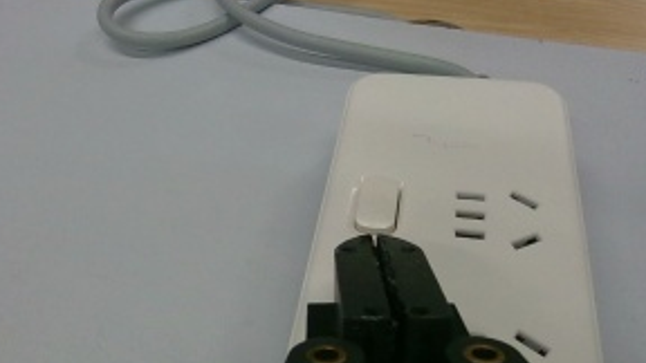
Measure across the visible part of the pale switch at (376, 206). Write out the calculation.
Real span ≈ 1.2 cm
Endpoints: (355, 206), (398, 206)
Apparent span = 398 − 355 = 43 px
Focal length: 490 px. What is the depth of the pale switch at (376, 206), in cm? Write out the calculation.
Distance = focal length × real span ÷ apparent span = 490 × 1.2 ÷ 43 = 13.7 cm
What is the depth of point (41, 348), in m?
0.15
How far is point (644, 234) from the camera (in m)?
0.16
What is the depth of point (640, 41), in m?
0.25
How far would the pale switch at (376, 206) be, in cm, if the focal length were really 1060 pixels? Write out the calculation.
Distance = focal length × real span ÷ apparent span = 1060 × 1.2 ÷ 43 = 29.6 cm
